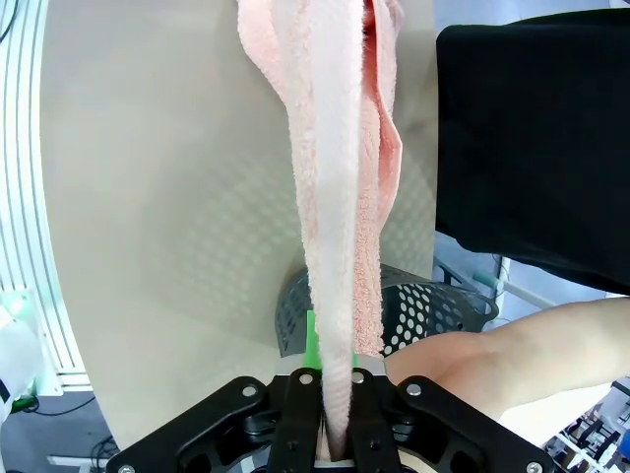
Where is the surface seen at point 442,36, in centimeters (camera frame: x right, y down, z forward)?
(21.1, -34.2, 50.1)

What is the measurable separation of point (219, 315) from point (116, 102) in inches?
13.05

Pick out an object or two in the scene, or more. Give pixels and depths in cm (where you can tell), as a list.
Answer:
- basket [433,306]: 46.7 cm
- towel [330,148]

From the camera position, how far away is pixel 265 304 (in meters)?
0.518

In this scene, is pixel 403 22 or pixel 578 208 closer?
pixel 578 208

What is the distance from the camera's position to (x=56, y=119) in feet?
1.194

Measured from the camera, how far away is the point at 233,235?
18.89 inches

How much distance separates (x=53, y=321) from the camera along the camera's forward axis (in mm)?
546

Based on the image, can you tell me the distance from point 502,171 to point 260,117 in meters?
0.342

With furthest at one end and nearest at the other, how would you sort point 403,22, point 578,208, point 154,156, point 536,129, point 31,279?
point 31,279, point 403,22, point 154,156, point 536,129, point 578,208

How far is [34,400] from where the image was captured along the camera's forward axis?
0.557 metres

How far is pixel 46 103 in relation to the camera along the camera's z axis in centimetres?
35.2

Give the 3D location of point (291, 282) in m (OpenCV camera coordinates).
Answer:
(-0.036, 0.060, 0.521)

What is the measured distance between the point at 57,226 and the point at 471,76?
628mm

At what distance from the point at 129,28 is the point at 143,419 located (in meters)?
0.601

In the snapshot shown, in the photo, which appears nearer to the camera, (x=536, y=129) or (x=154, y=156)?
(x=536, y=129)

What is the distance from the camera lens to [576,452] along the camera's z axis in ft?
6.824

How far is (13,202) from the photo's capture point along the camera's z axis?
18.67 inches
